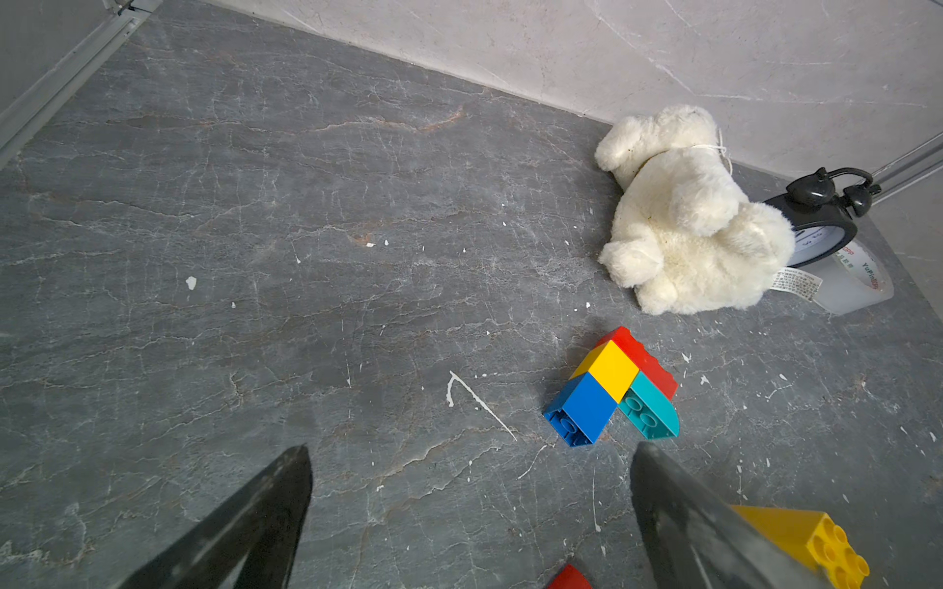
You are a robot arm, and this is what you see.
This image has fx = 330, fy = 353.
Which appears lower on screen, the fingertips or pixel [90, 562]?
Pixel [90, 562].
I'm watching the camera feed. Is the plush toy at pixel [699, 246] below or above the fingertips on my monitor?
Above.
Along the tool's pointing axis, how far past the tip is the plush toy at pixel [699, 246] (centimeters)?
22.6 cm.
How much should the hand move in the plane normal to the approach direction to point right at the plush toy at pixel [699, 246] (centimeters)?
Right by 21.4 cm / down by 2.4 cm.
